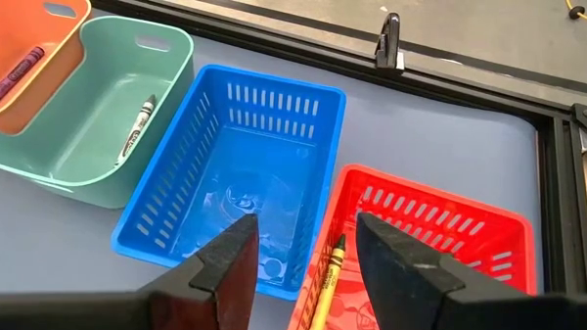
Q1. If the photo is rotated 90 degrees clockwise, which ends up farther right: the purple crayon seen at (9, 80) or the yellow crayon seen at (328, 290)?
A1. the purple crayon

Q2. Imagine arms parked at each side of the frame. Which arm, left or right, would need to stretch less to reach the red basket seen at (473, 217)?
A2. right

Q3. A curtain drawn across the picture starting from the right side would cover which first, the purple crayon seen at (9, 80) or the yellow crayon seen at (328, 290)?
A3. the yellow crayon

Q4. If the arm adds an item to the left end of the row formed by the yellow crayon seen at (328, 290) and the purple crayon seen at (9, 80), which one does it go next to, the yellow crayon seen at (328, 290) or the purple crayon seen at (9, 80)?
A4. the purple crayon

